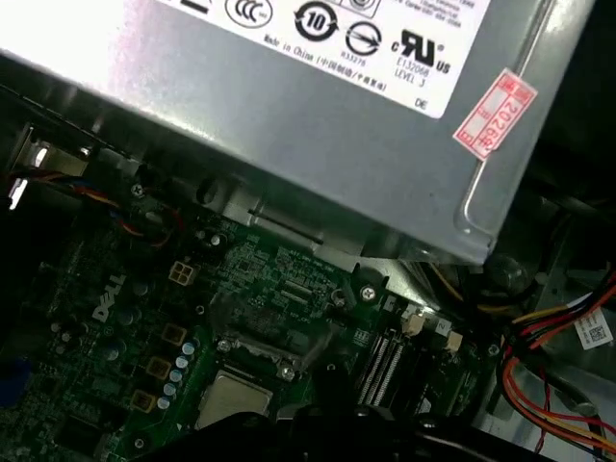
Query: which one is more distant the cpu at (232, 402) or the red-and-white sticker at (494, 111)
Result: The cpu
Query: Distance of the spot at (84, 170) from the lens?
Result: 6.9in
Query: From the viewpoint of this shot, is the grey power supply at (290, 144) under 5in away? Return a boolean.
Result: True
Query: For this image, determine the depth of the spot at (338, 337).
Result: 7.9in
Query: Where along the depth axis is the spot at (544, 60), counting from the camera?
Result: 2.5in
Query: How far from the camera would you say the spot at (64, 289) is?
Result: 7.8in
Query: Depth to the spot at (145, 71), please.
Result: 2.4in
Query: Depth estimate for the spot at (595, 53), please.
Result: 5.4in
